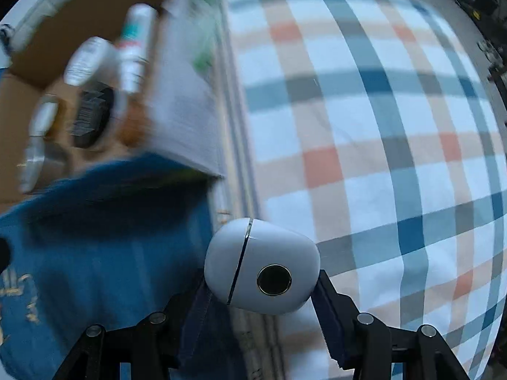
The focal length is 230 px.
Before I pick it up, is the white egg-shaped case @ <262, 266> wider than 2.6 cm?
Answer:
Yep.
Determine the distance from the white egg-shaped case @ <262, 266> to the checked blanket @ <390, 132>. (in centimetres)
Answer:
15.3
The checked blanket @ <390, 132> and the white egg-shaped case @ <262, 266>: which one is nearer to the camera?
Answer:
white egg-shaped case
